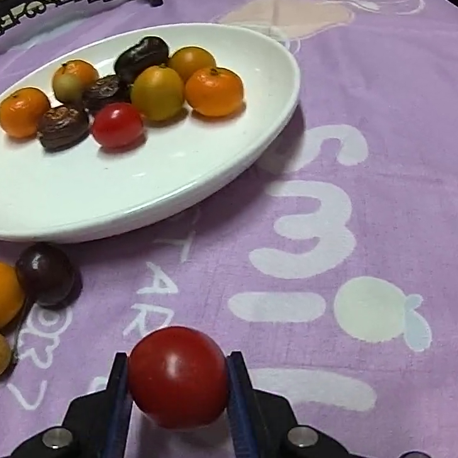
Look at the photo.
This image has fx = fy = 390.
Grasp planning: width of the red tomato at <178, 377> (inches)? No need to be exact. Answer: around 1 inch
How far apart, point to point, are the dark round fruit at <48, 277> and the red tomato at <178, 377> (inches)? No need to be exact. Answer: around 4 inches
